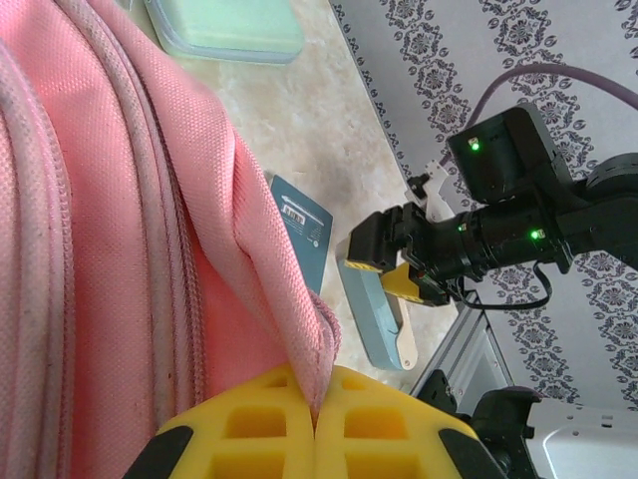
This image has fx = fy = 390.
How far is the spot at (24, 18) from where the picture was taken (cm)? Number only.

10.8

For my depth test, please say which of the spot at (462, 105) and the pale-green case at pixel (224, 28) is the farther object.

spot at (462, 105)

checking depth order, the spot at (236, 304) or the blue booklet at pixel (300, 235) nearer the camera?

spot at (236, 304)

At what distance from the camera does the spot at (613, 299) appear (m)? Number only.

0.598

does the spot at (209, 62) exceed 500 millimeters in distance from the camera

No.

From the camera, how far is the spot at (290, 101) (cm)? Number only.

47.6

